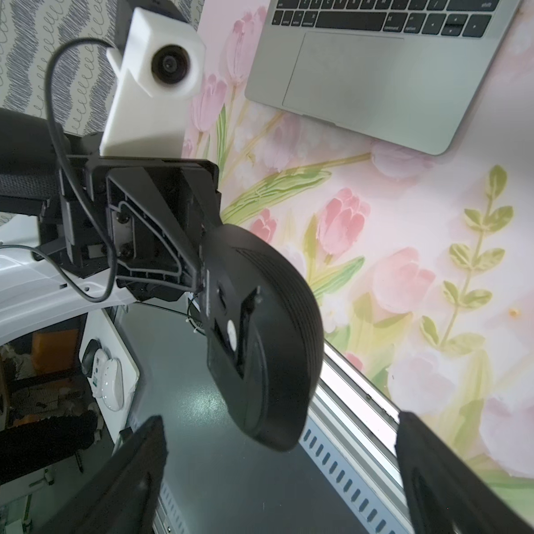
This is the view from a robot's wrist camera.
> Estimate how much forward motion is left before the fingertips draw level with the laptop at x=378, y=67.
12.1 inches
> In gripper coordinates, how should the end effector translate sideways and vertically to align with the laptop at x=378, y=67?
right 4.1 inches, then up 4.6 inches
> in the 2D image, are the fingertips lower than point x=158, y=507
no
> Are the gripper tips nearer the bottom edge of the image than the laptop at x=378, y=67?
yes
